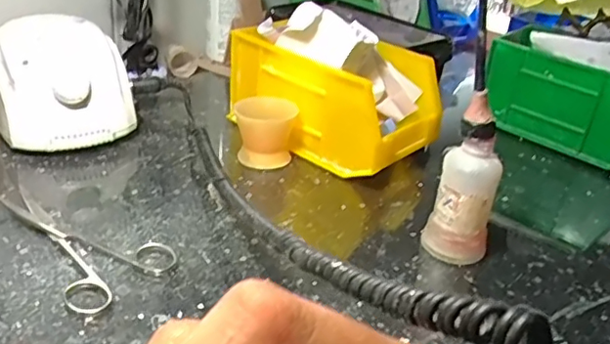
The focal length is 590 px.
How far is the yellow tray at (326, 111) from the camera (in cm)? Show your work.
Edge pixels: (230, 91), (442, 116)
Physical span ≈ 18.8 cm
Apparent span = √((442 - 230)² + (116 - 91)²) = 213 px
Distance = focal length · physical span / apparent span = 590 · 18.8 / 213 = 52.1 cm
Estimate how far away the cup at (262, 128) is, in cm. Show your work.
Edge pixels: (266, 96), (266, 169)
Physical span ≈ 6.2 cm
Apparent span = 169 - 96 = 73 px
Distance = focal length · physical span / apparent span = 590 · 6.2 / 73 = 50.1 cm
